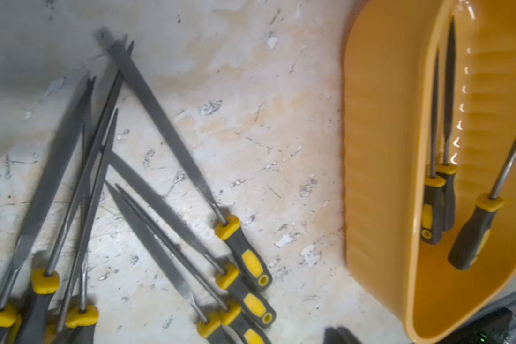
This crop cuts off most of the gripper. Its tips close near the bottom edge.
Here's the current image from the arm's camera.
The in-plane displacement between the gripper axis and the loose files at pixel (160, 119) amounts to 2.8 cm left and 3.2 cm up.
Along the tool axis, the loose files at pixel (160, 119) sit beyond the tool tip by 9.9 cm.
